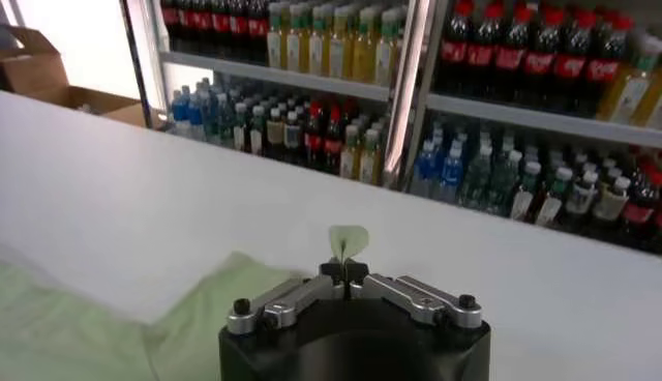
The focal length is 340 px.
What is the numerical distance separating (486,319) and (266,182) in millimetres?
244

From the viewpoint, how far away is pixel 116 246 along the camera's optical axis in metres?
0.275

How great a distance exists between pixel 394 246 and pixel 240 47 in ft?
3.539

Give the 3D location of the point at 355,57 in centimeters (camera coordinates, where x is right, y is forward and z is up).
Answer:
(6.0, 102.2, 40.9)

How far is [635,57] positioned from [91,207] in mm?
1108

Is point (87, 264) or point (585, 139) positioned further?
point (585, 139)

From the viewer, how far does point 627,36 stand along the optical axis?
2.771 ft

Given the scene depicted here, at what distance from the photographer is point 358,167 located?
1172mm

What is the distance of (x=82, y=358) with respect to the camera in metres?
0.196

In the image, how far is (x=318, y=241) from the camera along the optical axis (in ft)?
0.973

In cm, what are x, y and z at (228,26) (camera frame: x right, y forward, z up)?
(-35.2, 112.1, 55.2)

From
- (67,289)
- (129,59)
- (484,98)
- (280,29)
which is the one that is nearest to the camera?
(67,289)

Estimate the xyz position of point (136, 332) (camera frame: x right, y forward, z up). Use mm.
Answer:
(-124, 212, -86)

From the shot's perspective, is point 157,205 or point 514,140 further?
point 514,140

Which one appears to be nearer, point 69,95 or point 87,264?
point 87,264

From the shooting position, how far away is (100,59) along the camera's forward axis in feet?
7.390

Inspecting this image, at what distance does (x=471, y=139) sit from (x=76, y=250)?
1.110 m

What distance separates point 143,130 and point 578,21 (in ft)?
3.254

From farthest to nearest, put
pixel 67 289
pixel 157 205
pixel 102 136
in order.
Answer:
1. pixel 102 136
2. pixel 157 205
3. pixel 67 289

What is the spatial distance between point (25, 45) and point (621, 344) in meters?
3.220

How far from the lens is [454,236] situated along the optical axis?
0.314 metres

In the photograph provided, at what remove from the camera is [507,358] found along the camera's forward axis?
21.4cm

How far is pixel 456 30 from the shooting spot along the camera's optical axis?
0.898 m
